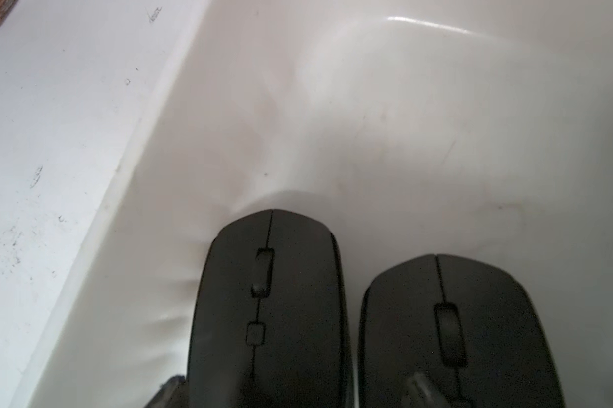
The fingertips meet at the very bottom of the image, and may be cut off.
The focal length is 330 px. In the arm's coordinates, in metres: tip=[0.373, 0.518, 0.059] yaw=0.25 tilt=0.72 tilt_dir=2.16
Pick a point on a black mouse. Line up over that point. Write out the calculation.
Black mouse: at (269, 322)
Spot straight below the gripper: (307, 382)
Gap right in the picture: about -0.014 m
Gap up in the picture: about 0.016 m
Picture right, in the arm's axes = (cos(yaw), sin(yaw)) = (cos(0.25), sin(0.25)) = (0.969, 0.247)
Picture up, in the arm's axes = (-sin(yaw), cos(yaw)) = (-0.247, 0.969)
Move = gap right * picture right + gap up * picture up = -0.014 * (0.969, 0.247) + 0.016 * (-0.247, 0.969) = (-0.018, 0.012) m
New position = tip + move = (0.373, 0.518) + (-0.018, 0.012) = (0.355, 0.530) m
Length of the move = sqrt((-0.018)^2 + 0.012^2) = 0.022 m
Lined up to begin with (within 0.02 m)? 0.022 >= 0.02, so no
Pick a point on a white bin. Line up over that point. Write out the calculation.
White bin: at (441, 89)
Spot straight below the gripper: (307, 382)
Gap right in the picture: about 0.049 m
Gap up in the picture: about 0.101 m
Picture right, in the arm's axes = (cos(yaw), sin(yaw)) = (cos(0.25), sin(0.25)) = (0.969, 0.247)
Picture up, in the arm's axes = (-sin(yaw), cos(yaw)) = (-0.247, 0.969)
Move = gap right * picture right + gap up * picture up = 0.049 * (0.969, 0.247) + 0.101 * (-0.247, 0.969) = (0.023, 0.110) m
New position = tip + move = (0.373, 0.518) + (0.023, 0.110) = (0.396, 0.628) m
Length of the move = sqrt(0.023^2 + 0.110^2) = 0.112 m
Lined up to begin with (within 0.02 m)? 0.112 >= 0.02, so no
